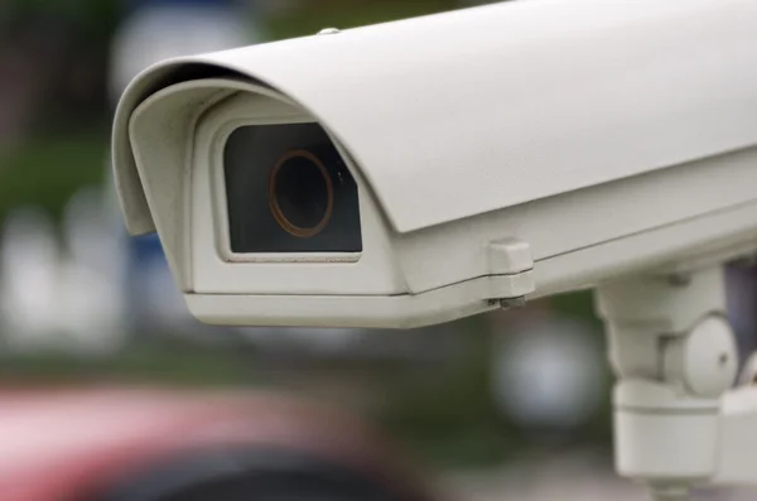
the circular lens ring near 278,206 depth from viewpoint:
4.3 ft
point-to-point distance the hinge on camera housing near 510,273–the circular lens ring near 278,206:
0.4 ft
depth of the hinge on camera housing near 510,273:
4.1 ft
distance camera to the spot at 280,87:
3.9 ft
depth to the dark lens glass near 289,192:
4.3 ft
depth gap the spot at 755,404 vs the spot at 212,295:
0.7 ft
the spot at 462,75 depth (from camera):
4.1 ft
